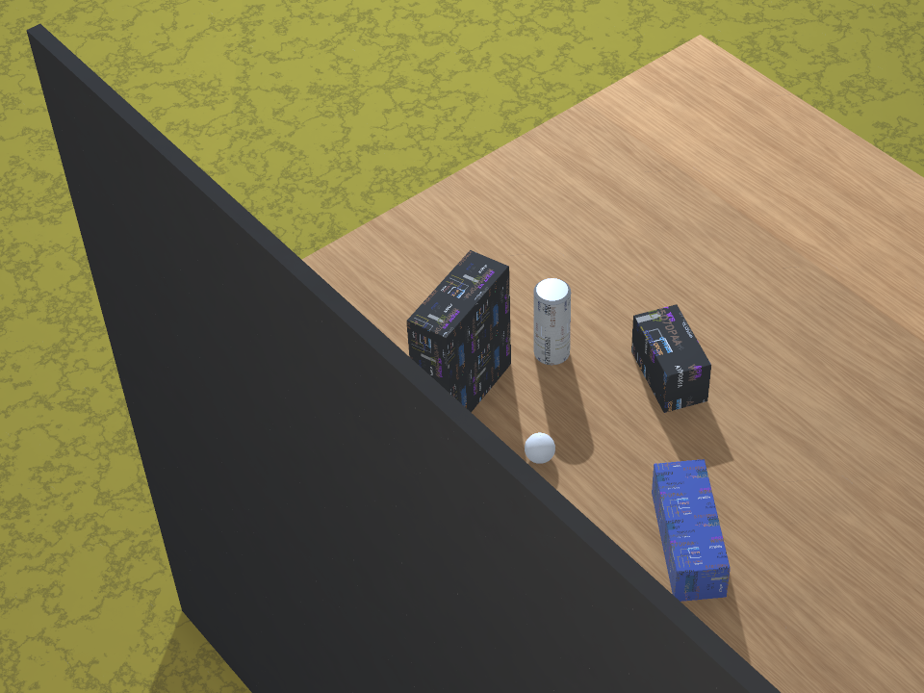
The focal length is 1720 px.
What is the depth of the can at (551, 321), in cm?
241.7
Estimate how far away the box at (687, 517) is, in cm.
233.9
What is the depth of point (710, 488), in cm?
227.6
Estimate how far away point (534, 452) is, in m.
2.37
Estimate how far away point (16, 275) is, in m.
3.64
